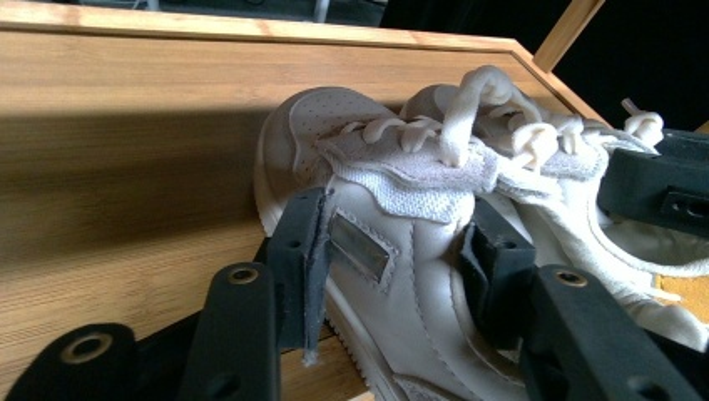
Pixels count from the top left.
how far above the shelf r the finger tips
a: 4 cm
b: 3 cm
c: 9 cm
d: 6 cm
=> a
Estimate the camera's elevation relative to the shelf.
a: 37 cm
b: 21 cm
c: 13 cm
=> c
